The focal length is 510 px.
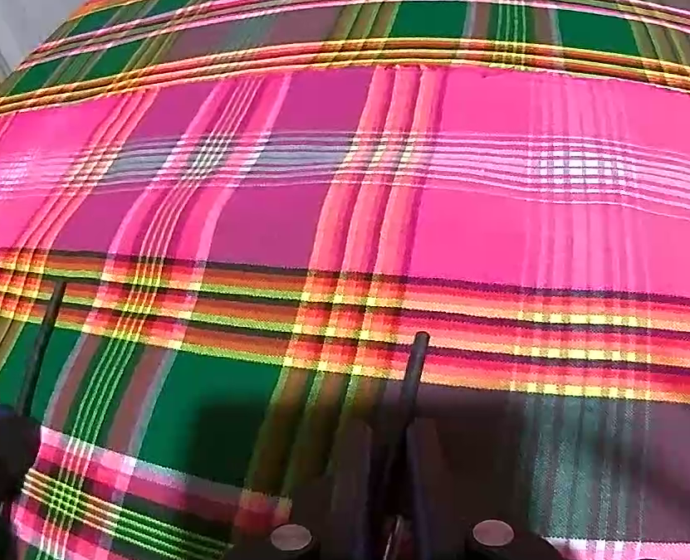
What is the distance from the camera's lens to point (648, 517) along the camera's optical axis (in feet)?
0.320

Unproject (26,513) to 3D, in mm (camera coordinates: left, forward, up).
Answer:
(106, 131, -74)

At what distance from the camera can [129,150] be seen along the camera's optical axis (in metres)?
0.216

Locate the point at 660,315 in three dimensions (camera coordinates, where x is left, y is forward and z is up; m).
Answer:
(-0.088, 0.124, -0.009)

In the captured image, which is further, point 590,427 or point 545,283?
point 545,283

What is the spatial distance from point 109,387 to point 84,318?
0.033m

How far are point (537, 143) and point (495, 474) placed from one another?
114 mm

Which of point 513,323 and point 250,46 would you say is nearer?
point 513,323

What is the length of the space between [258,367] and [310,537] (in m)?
0.072

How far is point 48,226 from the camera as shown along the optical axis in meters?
0.199

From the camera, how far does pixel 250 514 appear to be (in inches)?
4.76

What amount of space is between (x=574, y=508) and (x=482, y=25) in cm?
21.1

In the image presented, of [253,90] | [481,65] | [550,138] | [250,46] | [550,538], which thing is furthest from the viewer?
[250,46]

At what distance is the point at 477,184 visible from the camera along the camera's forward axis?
0.531 feet

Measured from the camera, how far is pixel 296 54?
0.755 feet

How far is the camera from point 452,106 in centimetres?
18.6

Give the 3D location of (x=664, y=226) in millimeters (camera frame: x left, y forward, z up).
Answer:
(-101, 139, 18)

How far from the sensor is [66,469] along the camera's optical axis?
137 mm

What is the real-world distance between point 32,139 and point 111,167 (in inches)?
3.58

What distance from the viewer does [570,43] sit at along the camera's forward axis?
199 millimetres

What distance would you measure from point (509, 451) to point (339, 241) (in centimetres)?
8.1

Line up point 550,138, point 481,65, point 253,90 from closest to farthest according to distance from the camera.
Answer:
point 550,138 → point 481,65 → point 253,90

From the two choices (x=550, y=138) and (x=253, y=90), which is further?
(x=253, y=90)
